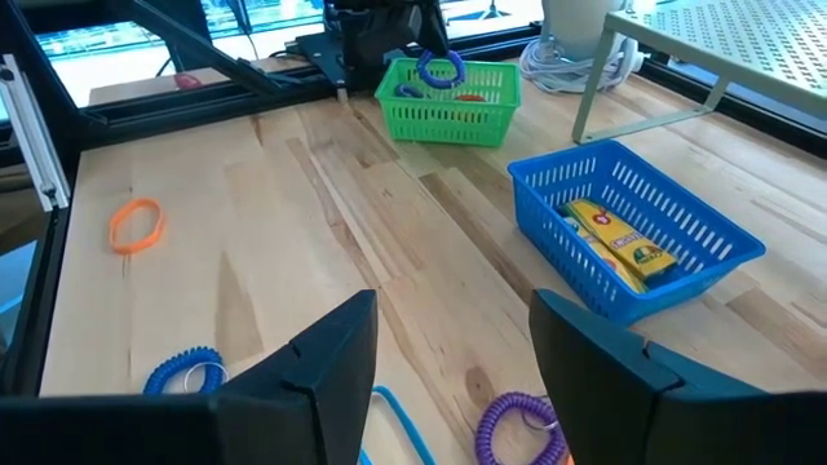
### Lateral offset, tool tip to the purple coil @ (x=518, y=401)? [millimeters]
47 millimeters to the right.

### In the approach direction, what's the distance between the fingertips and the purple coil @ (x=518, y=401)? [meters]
0.102 meters.

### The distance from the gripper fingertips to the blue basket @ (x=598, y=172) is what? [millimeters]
319 millimeters.

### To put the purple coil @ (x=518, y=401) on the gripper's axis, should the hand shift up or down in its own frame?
Down.

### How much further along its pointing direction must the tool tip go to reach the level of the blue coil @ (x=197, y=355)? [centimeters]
13.0 centimeters.

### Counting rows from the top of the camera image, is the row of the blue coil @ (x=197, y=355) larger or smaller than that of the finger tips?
Larger.

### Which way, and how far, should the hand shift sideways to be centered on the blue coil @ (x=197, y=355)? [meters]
0.158 meters to the left.

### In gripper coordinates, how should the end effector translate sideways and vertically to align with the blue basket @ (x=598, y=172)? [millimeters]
150 millimeters to the right and 28 millimeters down.

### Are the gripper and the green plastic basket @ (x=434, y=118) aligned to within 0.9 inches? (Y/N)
Y.

